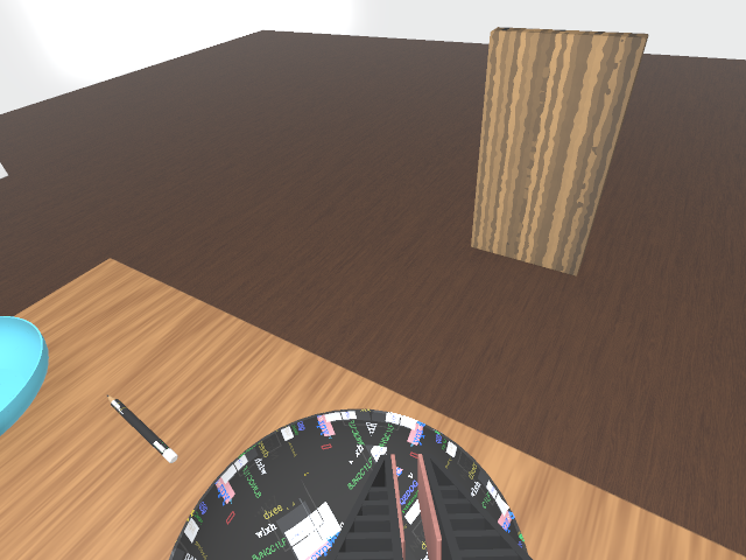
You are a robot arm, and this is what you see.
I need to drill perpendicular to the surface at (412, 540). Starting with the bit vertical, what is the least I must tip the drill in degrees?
35 deg.
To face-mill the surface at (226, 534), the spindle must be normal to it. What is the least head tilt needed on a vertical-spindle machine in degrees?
53 deg.
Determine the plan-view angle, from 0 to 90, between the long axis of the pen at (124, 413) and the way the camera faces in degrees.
50 deg.
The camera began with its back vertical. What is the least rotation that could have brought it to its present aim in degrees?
40 deg.
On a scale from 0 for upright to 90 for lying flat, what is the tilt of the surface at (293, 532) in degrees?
53 deg.
